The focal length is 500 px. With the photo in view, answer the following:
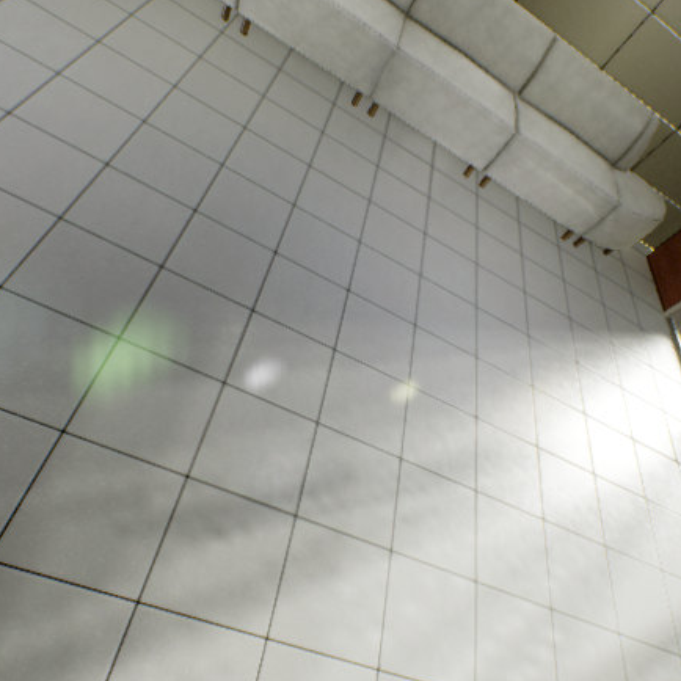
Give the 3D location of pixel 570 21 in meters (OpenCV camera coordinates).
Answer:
(1.98, -2.72, 4.57)

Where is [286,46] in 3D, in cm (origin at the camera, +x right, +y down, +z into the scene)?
(-46, -250, 457)

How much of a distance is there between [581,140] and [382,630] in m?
4.79

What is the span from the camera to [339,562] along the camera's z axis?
2.14 m

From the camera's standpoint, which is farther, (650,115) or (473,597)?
(650,115)

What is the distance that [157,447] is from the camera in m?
2.06

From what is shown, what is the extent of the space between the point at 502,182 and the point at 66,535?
14.6 ft

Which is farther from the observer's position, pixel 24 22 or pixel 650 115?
pixel 650 115

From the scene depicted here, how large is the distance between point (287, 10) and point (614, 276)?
3.92 metres

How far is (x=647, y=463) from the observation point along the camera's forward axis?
3.69 metres

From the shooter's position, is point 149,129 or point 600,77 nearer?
point 149,129

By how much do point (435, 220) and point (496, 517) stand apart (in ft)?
7.95

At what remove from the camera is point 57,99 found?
292 centimetres

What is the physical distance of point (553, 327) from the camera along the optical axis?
4.12 metres

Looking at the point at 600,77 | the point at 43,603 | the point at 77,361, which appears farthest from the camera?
the point at 600,77

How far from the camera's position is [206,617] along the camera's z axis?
1781 mm

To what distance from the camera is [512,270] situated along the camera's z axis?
431 cm

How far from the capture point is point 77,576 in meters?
1.68

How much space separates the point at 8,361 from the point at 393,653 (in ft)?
6.46

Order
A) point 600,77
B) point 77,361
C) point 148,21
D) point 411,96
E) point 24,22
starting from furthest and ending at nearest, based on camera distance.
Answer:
point 600,77, point 411,96, point 148,21, point 24,22, point 77,361

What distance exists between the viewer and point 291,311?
9.35 ft

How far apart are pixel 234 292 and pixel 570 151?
3.57 meters

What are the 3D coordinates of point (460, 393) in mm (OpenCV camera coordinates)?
(758, 342, 3141)
